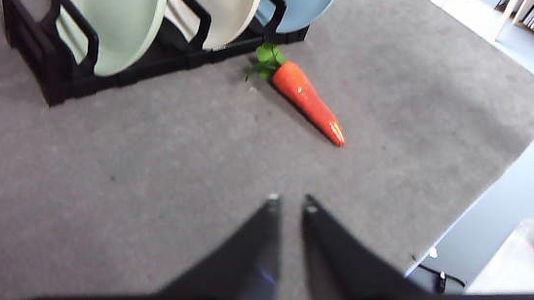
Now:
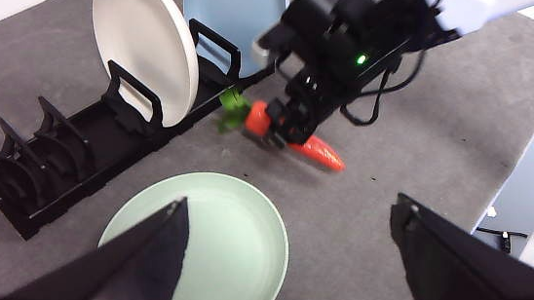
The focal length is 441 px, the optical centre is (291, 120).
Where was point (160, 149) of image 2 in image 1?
[192, 69]
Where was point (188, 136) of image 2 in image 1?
[220, 68]
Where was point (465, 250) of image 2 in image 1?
on the gripper
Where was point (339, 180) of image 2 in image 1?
[354, 141]
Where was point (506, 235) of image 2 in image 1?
[443, 275]
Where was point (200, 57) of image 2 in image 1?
hidden
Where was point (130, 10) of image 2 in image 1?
out of view
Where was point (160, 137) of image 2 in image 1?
[196, 58]
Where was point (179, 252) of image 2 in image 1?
on the gripper
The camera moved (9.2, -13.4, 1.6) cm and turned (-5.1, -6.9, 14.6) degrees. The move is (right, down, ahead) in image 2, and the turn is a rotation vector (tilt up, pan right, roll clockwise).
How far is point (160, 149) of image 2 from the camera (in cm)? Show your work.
Match in image 1: (192, 69)
Lens distortion: small
Corrected for the turn = (192, 69) rotated by (5.1, 6.9, -14.6) degrees = (231, 50)
Shift in y = 50 - 149 = -99 px
Pixels from centre = 50 - 120 = -70 px
Depth = (focal length * move down - pixels from centre * move ahead) / shift = (441 * (-13.4) - (-70) * 1.6) / (-99) = (-5909.4 - (-112)) / (-99) = -5797.4 / (-99) = 58.6 cm
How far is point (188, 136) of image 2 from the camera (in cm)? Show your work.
Match in image 1: (220, 68)
Lens distortion: small
Corrected for the turn = (220, 68) rotated by (5.1, 6.9, -14.6) degrees = (257, 42)
Shift in y = 42 - 136 = -94 px
Pixels from centre = 42 - 120 = -78 px
Depth = (focal length * move down - pixels from centre * move ahead) / shift = (441 * (-13.4) - (-78) * 1.6) / (-94) = (-5909.4 - (-124.8)) / (-94) = -5784.6 / (-94) = 61.5 cm
